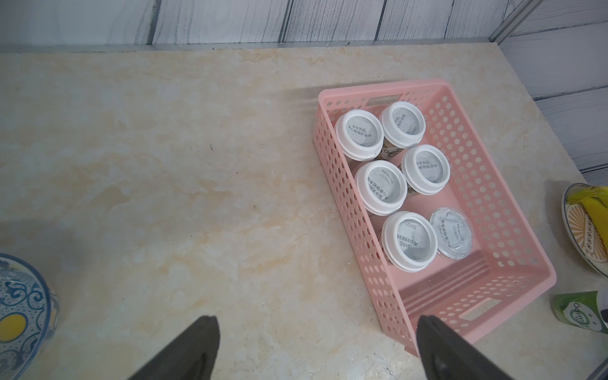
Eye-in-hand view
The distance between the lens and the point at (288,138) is 13.8 inches.
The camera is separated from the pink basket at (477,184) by 13.8 inches.
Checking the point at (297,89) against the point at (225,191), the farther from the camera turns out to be the point at (297,89).
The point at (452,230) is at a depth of 11.9 inches.
